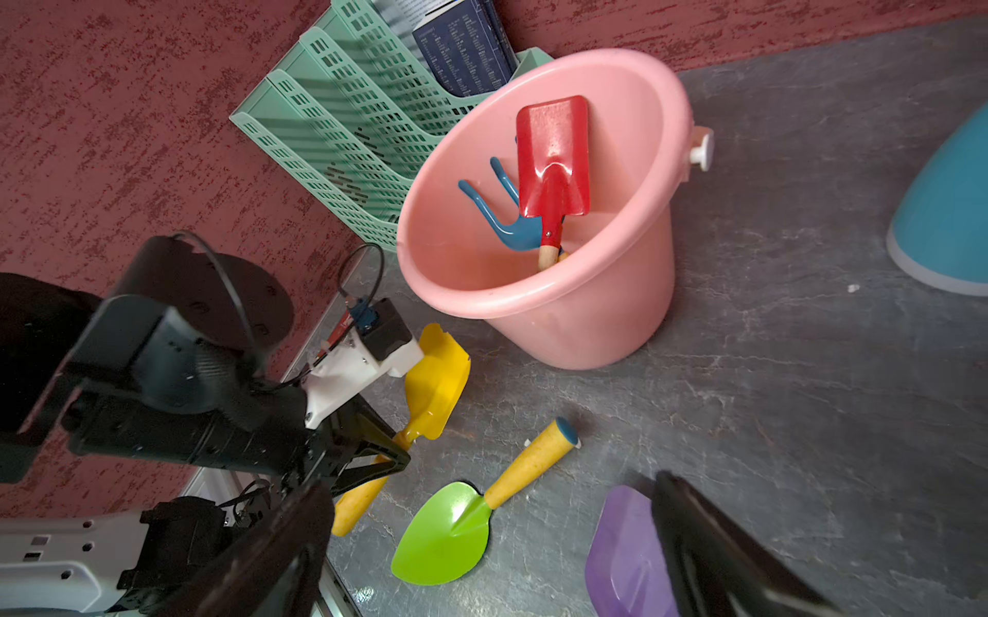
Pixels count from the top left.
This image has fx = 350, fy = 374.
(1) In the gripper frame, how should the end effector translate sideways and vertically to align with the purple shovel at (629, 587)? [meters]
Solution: The alignment correction needed for the purple shovel at (629, 587) in the gripper's own frame is 0.101 m to the right and 0.194 m down.
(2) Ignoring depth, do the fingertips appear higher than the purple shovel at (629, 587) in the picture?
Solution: Yes.
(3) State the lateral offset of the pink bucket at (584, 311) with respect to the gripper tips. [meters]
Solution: 0.062 m to the right, roughly.
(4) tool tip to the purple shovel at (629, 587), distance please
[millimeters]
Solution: The fingertips are 230 mm from the purple shovel at (629, 587).
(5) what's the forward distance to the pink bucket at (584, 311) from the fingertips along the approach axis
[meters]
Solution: About 0.138 m.
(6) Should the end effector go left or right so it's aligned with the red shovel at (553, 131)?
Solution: Hmm, right.
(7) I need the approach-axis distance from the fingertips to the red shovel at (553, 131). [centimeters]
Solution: That'd be 26.7 cm.
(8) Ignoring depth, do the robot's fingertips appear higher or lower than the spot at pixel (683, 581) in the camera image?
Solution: The robot's fingertips are higher in the camera image.
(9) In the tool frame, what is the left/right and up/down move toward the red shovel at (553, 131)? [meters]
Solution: To center the red shovel at (553, 131) on the tool axis, the gripper moves 0.055 m to the right and 0.077 m up.
